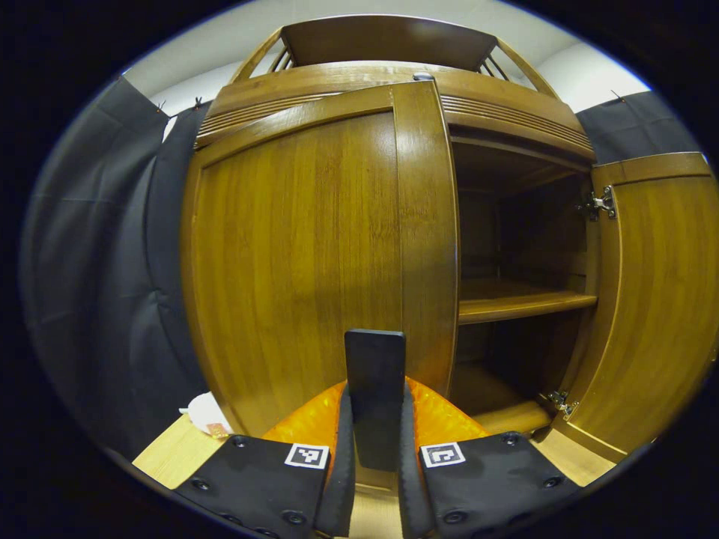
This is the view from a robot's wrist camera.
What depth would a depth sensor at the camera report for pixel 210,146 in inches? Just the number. 8.1
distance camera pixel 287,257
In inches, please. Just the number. 7.2
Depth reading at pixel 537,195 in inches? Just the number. 14.3
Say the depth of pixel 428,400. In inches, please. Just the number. 4.3
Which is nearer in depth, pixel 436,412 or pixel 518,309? pixel 436,412
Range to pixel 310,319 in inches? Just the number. 7.1
